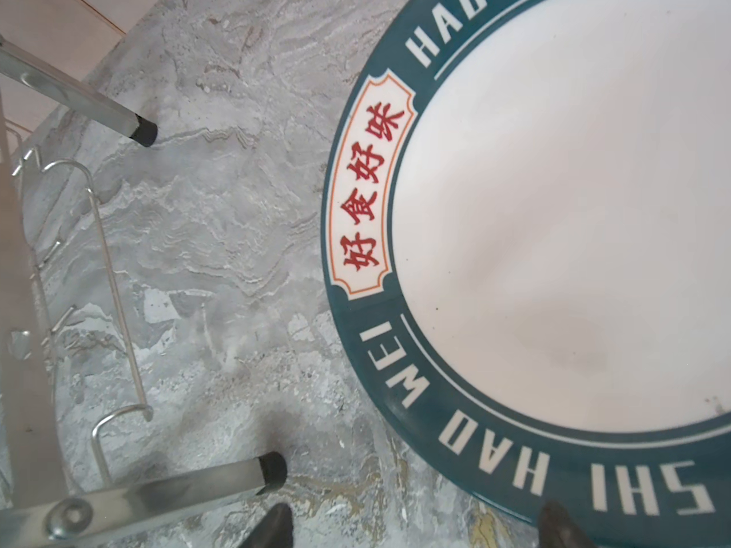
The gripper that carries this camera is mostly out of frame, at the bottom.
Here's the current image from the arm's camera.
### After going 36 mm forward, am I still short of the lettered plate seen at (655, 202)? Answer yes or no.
yes

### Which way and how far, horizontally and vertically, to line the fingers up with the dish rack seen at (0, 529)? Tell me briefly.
Slide 101 mm left and 1 mm down.

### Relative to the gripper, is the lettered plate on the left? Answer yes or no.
no

